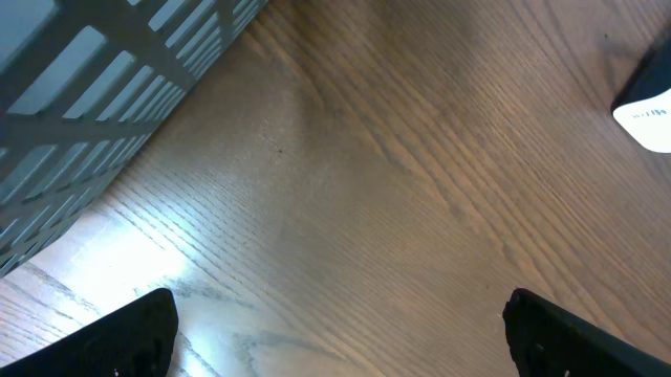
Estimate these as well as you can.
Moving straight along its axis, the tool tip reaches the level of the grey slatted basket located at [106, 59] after 4.7 centimetres.
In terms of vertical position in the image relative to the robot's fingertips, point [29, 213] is further up.
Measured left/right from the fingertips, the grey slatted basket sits 7.5 centimetres to the left.
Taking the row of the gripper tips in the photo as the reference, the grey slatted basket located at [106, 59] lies above it.
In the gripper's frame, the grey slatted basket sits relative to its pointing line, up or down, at 6.2 centimetres up.
